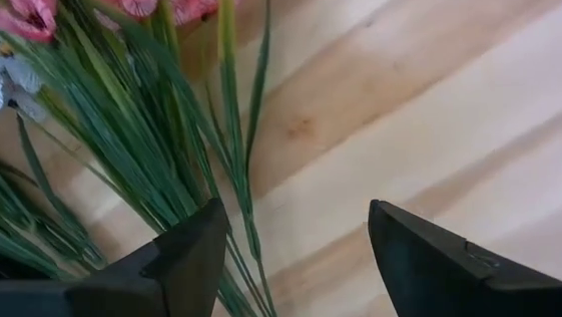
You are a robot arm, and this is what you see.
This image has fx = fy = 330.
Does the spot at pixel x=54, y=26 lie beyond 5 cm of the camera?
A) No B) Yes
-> B
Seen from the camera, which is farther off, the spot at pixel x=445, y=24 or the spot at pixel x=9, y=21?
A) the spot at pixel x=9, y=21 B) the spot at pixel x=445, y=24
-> B
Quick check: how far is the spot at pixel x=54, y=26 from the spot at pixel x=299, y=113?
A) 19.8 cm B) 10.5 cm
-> B
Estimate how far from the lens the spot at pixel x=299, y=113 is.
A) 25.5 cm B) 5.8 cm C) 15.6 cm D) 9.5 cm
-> C
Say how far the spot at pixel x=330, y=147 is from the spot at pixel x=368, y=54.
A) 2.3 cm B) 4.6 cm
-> B
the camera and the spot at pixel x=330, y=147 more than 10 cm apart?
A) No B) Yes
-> B
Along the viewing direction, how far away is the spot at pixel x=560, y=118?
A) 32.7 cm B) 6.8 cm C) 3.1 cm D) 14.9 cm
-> D
